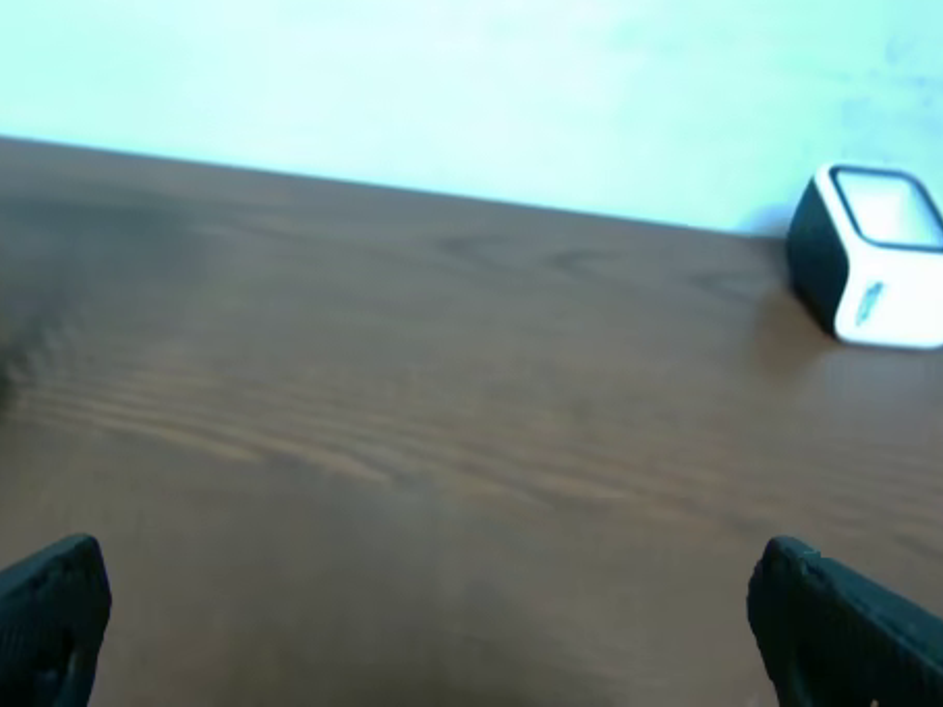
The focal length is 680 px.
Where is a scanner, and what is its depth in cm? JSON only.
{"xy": [881, 258], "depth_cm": 42.0}
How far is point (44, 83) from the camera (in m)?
0.60
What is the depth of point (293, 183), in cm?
59.7
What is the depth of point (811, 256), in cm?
48.3
